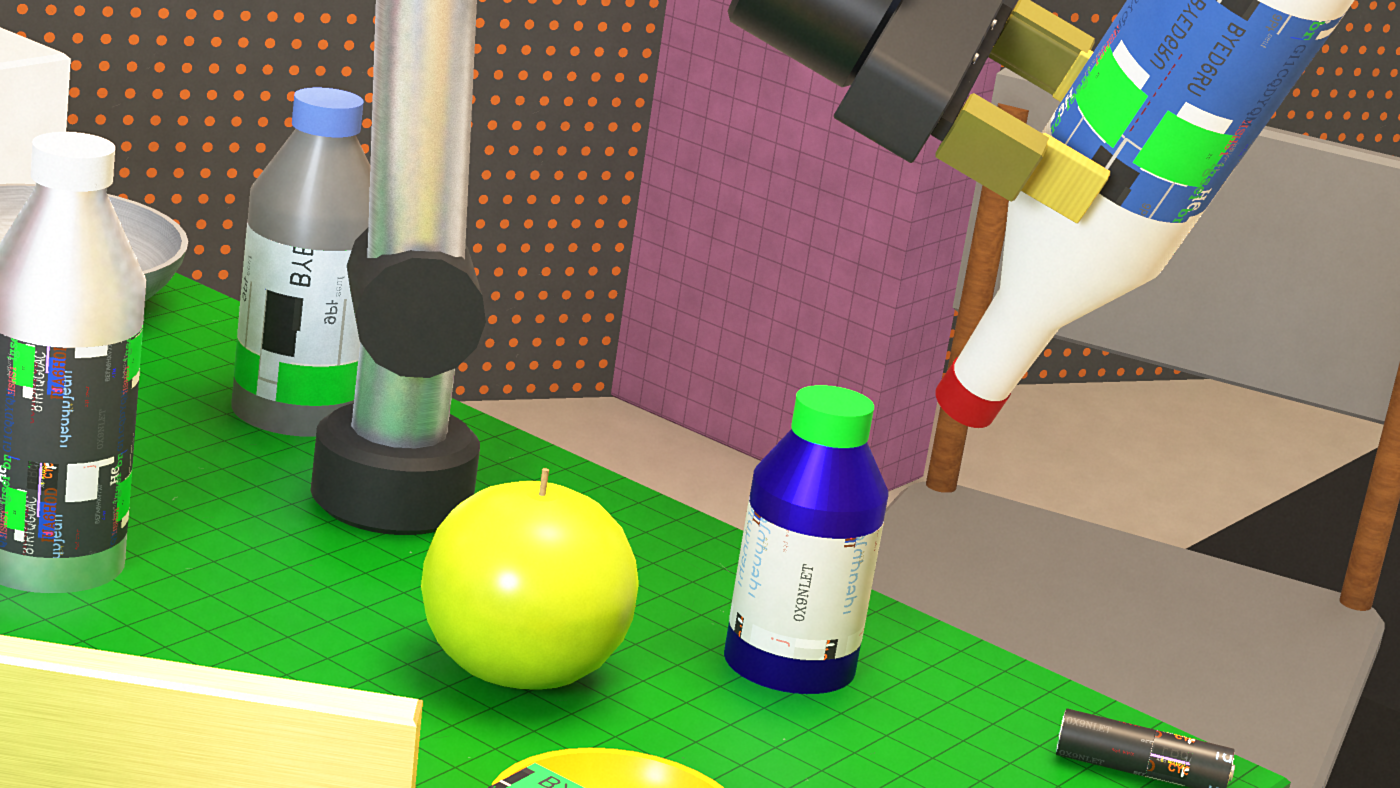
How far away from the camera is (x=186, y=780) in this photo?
60.5 centimetres

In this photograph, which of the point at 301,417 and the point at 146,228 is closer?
the point at 301,417

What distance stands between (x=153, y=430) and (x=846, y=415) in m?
0.342

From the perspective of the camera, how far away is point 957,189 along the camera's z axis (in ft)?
11.691

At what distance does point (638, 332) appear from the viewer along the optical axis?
12.503 feet

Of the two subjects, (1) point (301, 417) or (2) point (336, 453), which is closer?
(2) point (336, 453)

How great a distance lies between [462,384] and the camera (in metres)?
3.765

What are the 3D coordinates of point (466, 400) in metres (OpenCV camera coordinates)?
(-0.314, 0.009, 3.778)

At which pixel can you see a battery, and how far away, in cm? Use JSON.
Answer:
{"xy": [1144, 751], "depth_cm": 105.5}

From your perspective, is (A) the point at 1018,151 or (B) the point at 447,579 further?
(A) the point at 1018,151

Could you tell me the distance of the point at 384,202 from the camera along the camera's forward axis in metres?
1.129

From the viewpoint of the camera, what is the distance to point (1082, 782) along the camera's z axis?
1054 millimetres

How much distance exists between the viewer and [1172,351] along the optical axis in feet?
7.960

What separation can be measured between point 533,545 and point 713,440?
275.6cm

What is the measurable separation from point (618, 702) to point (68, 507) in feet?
0.726

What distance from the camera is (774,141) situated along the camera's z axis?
11.818 feet

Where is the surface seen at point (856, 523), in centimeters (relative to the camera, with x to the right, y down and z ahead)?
(5.9, 4.9, 106.5)

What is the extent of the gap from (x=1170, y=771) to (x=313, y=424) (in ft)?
1.373
